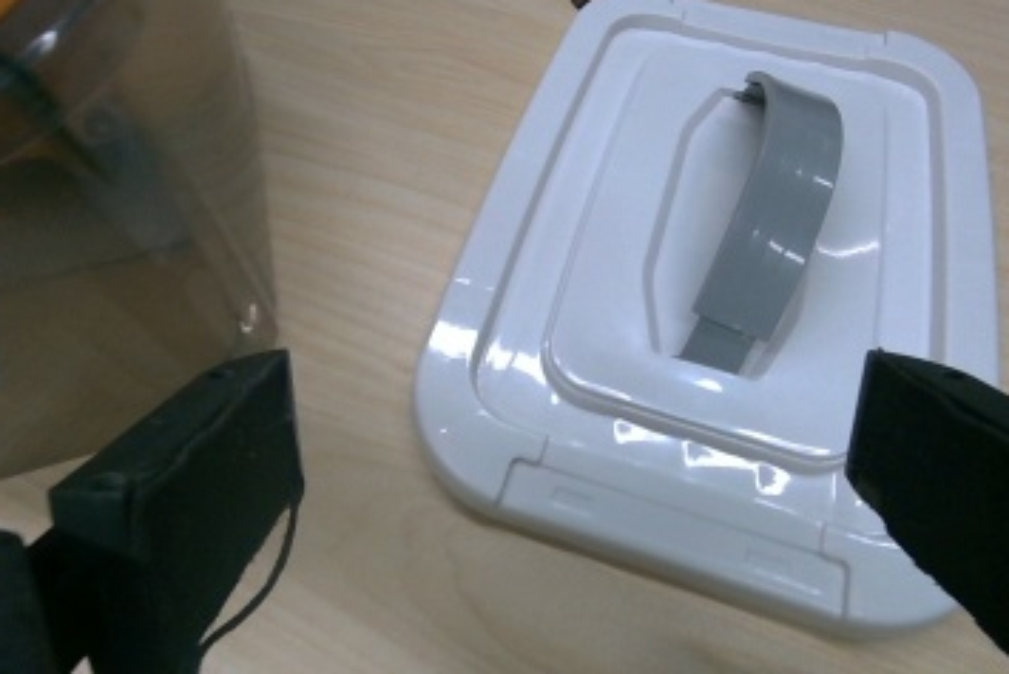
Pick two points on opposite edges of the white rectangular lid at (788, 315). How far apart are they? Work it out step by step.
Physical size ≈ 17.2 cm
Endpoints: (465, 251), (995, 357)
Size in the image = √((995 - 465)² + (357 - 251)²) = 540 px
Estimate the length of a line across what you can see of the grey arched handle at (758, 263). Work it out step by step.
Physical size ≈ 9.2 cm
Endpoints: (736, 371), (795, 90)
Size in the image = √((795 - 736)² + (371 - 90)²) = 287 px
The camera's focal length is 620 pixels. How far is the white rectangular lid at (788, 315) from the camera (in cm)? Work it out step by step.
Distance = focal length · physical size / size in the image = 620 · 17.2 / 540 = 19.7 cm
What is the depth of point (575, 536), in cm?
17.0
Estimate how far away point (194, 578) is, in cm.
6.4
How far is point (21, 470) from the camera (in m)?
0.184
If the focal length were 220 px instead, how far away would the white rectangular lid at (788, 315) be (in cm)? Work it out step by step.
Distance = focal length · physical size / size in the image = 220 · 17.2 / 540 = 7.0 cm
